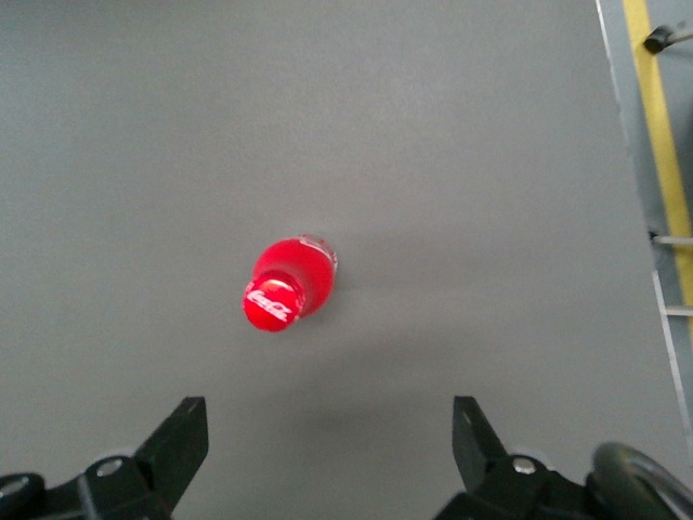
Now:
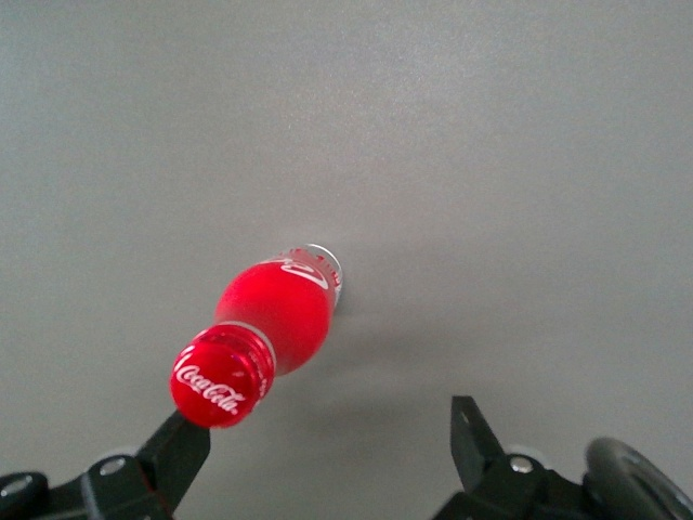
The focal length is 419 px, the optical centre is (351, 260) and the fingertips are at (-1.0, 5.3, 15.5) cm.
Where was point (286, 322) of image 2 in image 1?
[309, 274]
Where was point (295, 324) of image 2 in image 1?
[314, 276]
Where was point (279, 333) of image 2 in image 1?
[306, 280]
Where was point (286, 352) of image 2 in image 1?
[310, 294]
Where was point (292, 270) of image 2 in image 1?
[308, 244]
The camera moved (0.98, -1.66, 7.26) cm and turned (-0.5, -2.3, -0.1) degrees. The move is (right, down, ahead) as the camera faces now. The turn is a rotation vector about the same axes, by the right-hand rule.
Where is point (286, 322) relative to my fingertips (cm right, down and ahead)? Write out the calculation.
Match in image 1: (309, 274)
Lens distortion: small
Corrected for the turn = (309, 274) rotated by (0.5, 2.3, 0.1) degrees = (326, 270)
Disparity in y = 270 − 322 = -52 px
Pixels from centre = 270 − 260 = 10 px
Depth = (focal length × move down − pixels from centre × move ahead) ÷ disparity = (419 × (-1.66) − 10 × 7.26) ÷ (-52) = (-695.54 − 72.6) ÷ (-52) = -768.14 ÷ (-52) = 14.8 cm
Right of the camera = (x − centre x) × depth ÷ focal length = (286 − 351) × 14.8 ÷ 419 = -2.3 cm
Down from the camera = (y − centre y) × depth ÷ focal length = (322 − 260) × 14.8 ÷ 419 = 2.2 cm
From the fingertips = (right, down, depth) − fingertips = (-2.3, 2.2, 14.8) − (-1.0, 5.3, 15.5) = (-1.3, -3.1, -0.7) cm
Is that point where the fingertips would close? no
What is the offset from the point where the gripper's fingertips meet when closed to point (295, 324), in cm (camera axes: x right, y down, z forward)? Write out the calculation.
Match in image 1: (314, 276)
Lens distortion: small
Corrected for the turn = (314, 276) rotated by (0.5, 2.3, 0.1) degrees = (331, 272)
Disparity in y = 272 − 324 = -52 px
Pixels from centre = 272 − 260 = 12 px
Depth = (focal length × move down − pixels from centre × move ahead) ÷ disparity = (419 × (-1.66) − 12 × 7.26) ÷ (-52) = (-695.54 − 87.12) ÷ (-52) = -782.66 ÷ (-52) = 15.1 cm
Right of the camera = (x − centre x) × depth ÷ focal length = (295 − 351) × 15.1 ÷ 419 = -2.0 cm
Down from the camera = (y − centre y) × depth ÷ focal length = (324 − 260) × 15.1 ÷ 419 = 2.3 cm
From the fingertips = (right, down, depth) − fingertips = (-2.0, 2.3, 15.1) − (-1.0, 5.3, 15.5) = (-1.0, -3.0, -0.4) cm
Is that point where the fingertips would close? no
